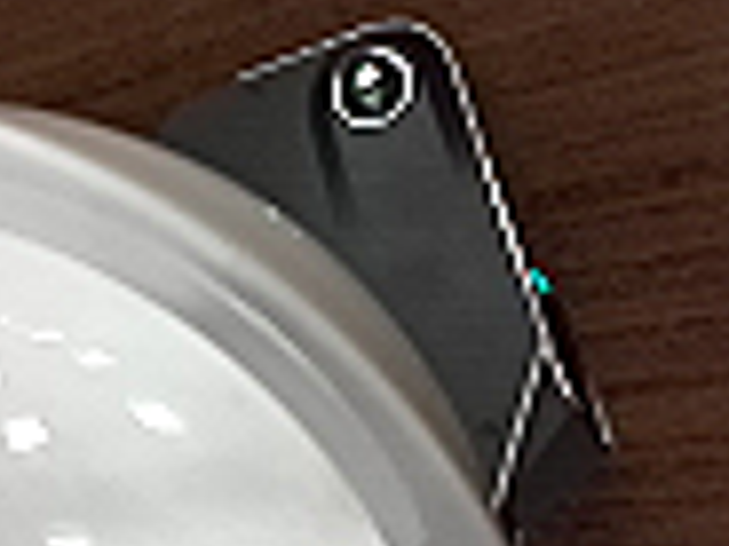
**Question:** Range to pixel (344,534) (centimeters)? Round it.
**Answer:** 15

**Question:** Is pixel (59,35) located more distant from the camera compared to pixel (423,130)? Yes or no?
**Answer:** yes

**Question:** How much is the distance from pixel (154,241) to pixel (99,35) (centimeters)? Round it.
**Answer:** 96

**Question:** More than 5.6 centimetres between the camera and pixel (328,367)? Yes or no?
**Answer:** yes

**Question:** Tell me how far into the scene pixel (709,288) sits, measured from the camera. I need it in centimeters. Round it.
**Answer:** 71

